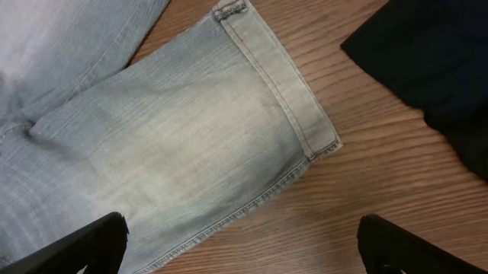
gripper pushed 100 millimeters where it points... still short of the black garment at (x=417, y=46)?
yes
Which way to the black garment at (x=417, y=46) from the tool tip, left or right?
right
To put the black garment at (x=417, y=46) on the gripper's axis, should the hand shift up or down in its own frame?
up
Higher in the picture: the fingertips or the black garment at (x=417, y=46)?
the black garment at (x=417, y=46)
